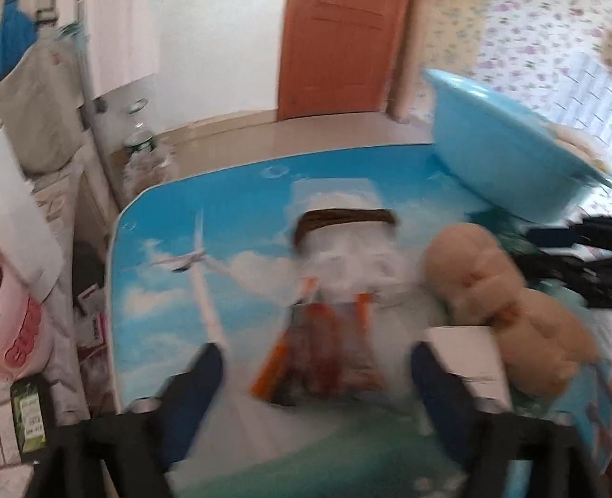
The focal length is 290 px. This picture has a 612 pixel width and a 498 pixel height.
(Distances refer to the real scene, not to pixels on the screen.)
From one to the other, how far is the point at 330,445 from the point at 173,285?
0.379 feet

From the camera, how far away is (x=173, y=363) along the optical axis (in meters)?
0.12

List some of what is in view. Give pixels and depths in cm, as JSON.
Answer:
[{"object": "white flat box", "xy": [468, 355], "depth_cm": 10.1}, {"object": "crinkled orange-and-red snack packet", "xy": [318, 355], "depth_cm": 10.1}, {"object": "tan plush toy", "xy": [501, 304], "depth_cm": 10.4}, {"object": "picture-printed blue counter", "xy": [163, 285], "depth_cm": 14.8}]

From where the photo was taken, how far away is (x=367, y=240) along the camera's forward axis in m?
0.14

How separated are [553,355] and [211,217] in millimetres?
214

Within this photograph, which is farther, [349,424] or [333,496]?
[349,424]

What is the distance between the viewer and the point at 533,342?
0.09 metres

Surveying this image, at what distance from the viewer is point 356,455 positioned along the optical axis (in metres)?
0.09

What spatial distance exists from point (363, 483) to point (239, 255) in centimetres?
13.6

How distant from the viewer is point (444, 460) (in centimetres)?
9.0

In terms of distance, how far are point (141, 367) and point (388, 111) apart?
2.27 metres

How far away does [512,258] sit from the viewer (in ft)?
0.56

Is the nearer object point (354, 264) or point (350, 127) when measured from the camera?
point (354, 264)

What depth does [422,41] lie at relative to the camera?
57.84 inches

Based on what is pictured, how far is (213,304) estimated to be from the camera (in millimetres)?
143

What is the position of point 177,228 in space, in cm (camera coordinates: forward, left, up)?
(18.2, 8.7, 1.5)

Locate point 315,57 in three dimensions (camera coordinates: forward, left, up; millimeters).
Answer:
(1443, -48, 1139)
